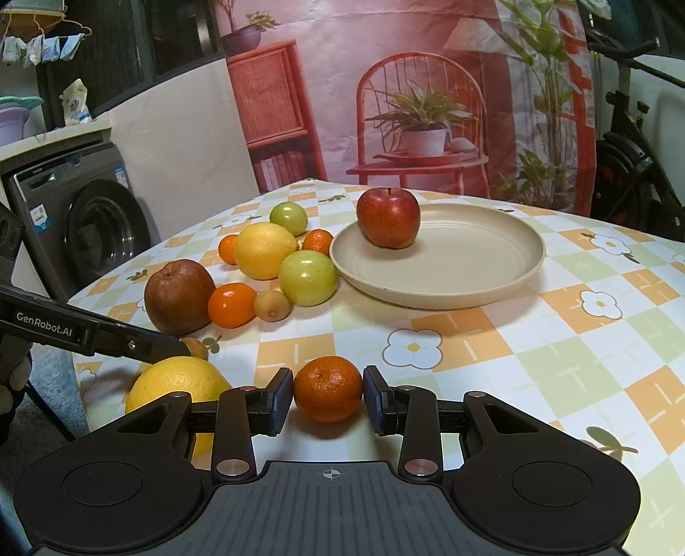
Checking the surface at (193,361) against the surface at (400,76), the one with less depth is the surface at (193,361).
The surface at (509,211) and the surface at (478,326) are 258 millimetres apart.
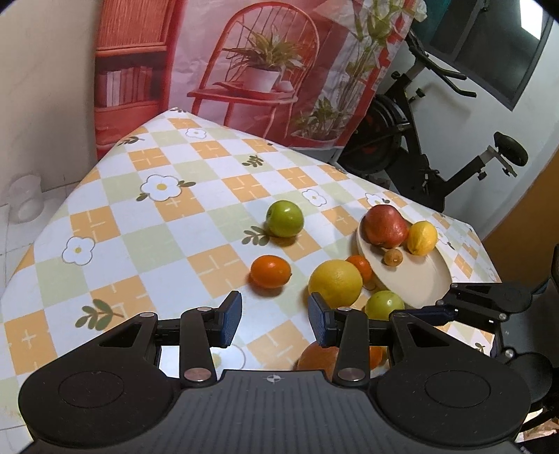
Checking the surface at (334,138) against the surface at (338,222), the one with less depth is the surface at (338,222).
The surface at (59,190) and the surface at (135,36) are 767 millimetres apart.
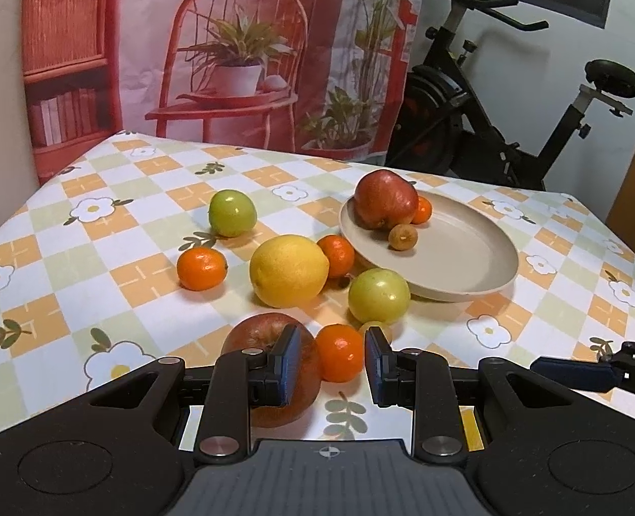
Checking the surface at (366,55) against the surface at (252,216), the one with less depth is the surface at (252,216).
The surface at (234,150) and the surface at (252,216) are 242 millimetres apart.
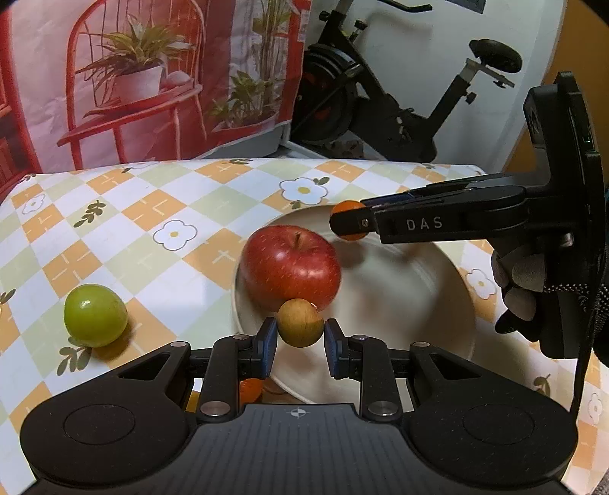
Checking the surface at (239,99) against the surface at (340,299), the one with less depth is the surface at (340,299).
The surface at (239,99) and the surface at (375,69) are 755 millimetres apart.
